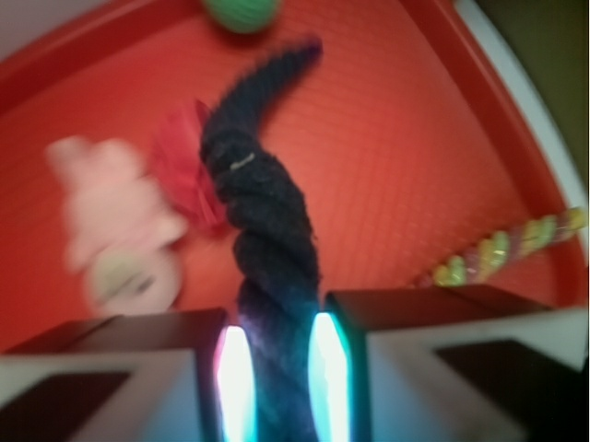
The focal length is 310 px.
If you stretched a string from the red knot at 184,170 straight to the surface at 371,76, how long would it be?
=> About 12 cm, straight-line.
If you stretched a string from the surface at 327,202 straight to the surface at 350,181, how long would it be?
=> About 2 cm, straight-line.
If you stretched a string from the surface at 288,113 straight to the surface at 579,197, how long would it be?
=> About 22 cm, straight-line.
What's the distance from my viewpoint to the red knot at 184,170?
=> The red knot at 184,170 sits about 13 cm away.
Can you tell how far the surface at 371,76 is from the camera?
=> I'd estimate 17 cm.
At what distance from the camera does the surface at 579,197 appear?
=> Looks like 20 cm.
